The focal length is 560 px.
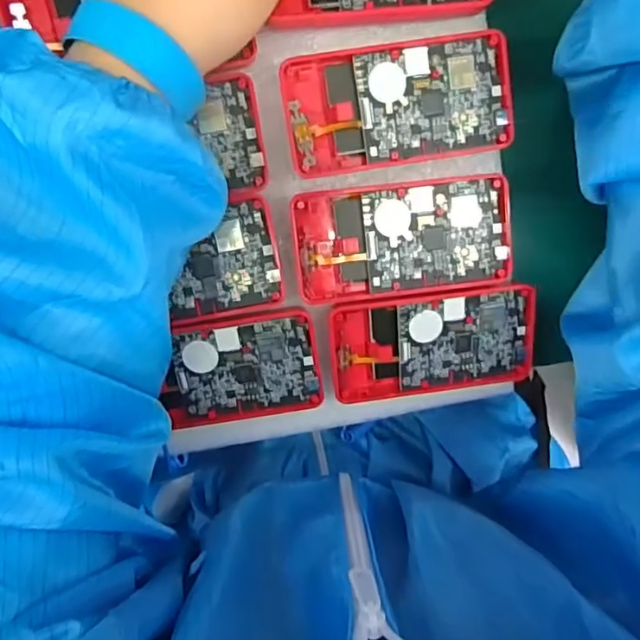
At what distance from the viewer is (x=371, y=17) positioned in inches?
11.54

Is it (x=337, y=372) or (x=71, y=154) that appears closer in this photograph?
(x=71, y=154)

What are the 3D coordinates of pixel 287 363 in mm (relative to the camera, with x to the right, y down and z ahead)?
(-19, 25, 321)

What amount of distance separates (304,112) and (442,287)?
12.3 centimetres

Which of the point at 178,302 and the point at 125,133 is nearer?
the point at 125,133

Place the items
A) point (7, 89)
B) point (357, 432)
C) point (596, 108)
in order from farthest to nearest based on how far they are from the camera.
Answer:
point (357, 432), point (596, 108), point (7, 89)

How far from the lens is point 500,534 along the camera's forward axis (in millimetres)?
277

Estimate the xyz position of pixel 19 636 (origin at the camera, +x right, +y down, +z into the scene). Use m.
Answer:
(-0.108, 0.113, 0.201)

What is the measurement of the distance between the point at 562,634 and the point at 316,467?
0.254 meters

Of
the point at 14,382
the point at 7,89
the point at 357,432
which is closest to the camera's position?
the point at 7,89

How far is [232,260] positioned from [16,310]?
0.370ft

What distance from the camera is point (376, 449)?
0.451 metres

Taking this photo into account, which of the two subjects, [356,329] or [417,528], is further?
[356,329]

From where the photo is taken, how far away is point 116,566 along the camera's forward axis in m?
0.262

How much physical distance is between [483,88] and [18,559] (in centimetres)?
31.6

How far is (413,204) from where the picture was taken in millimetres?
311

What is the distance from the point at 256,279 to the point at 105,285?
99mm

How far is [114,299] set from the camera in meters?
0.228

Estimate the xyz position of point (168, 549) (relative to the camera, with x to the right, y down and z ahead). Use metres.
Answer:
(-0.085, 0.128, 0.313)

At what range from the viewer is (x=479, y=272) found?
0.322 metres

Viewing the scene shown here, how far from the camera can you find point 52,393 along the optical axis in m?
0.235

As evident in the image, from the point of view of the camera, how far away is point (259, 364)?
319 millimetres

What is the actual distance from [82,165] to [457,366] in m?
0.231
